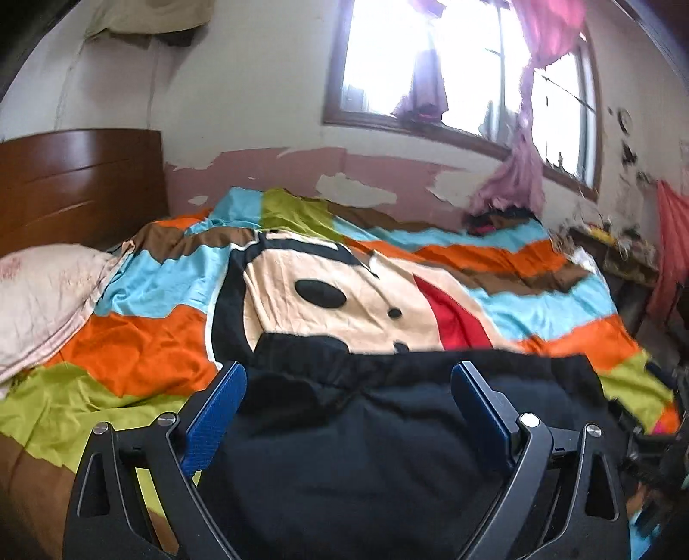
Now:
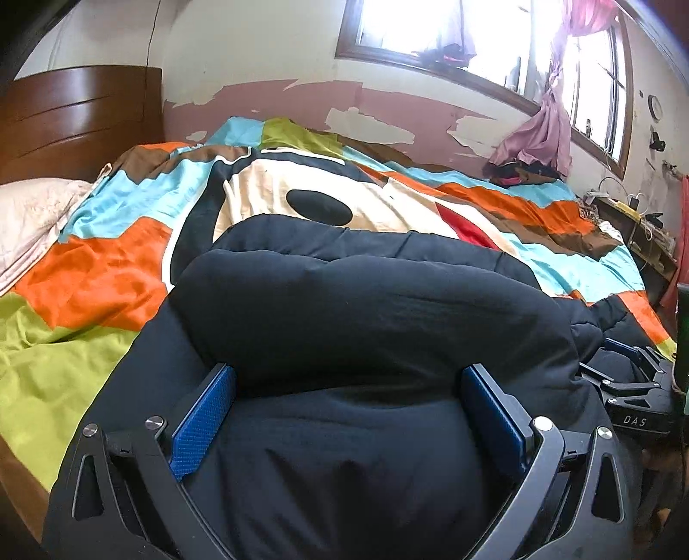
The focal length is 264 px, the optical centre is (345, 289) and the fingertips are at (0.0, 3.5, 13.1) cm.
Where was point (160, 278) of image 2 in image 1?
[207, 357]
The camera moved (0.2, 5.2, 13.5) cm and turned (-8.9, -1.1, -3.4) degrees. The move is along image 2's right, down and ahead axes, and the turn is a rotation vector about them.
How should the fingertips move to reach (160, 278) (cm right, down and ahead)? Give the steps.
Match in image 1: (207, 357)
Lens distortion: too large to triangulate
Depth ≈ 26.2 cm
Right of the camera ≈ -22.3 cm
Down from the camera ≈ -1.3 cm
From the fingertips = (right, down, depth) - fingertips = (-22.3, -1.3, 26.2) - (0.0, 3.5, 13.1) = (-22.3, -4.8, 13.1) cm
Is that point where the fingertips would close? no
